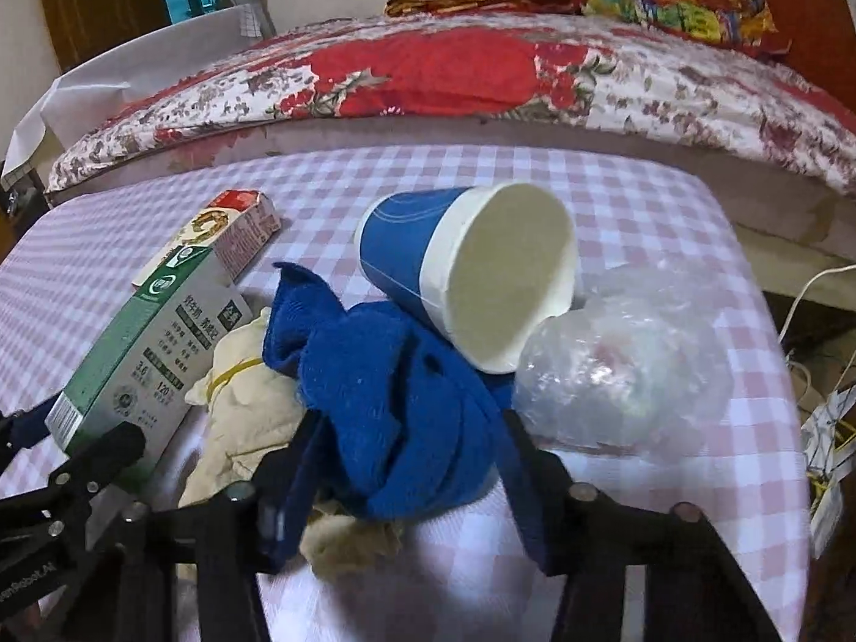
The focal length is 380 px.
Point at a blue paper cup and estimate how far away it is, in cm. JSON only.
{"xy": [477, 262], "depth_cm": 11.3}
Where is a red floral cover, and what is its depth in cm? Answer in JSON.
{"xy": [606, 74], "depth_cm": 25.8}
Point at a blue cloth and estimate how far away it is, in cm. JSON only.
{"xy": [409, 411], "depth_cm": 11.2}
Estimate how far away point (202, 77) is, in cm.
65.7
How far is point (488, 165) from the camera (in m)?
0.281
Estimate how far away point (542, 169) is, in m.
0.265
